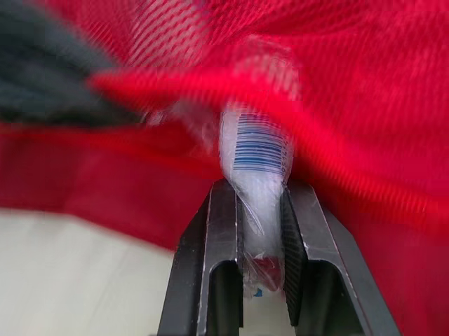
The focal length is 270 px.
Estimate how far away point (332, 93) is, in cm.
7.4
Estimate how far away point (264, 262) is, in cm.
7.0
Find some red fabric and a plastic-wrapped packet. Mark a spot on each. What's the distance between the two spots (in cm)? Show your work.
Red fabric: pixel (367, 120), depth ≈ 7.5 cm
Plastic-wrapped packet: pixel (256, 152), depth ≈ 7.3 cm
Difference in the image plane ≈ 3.2 cm
Depth difference = 7.5 - 7.3 = 0.2 cm
Total distance = √(difference in the image plane² + depth difference²) = √(3.2² + 0.2²) = 3.2 cm
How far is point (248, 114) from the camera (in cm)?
7.4
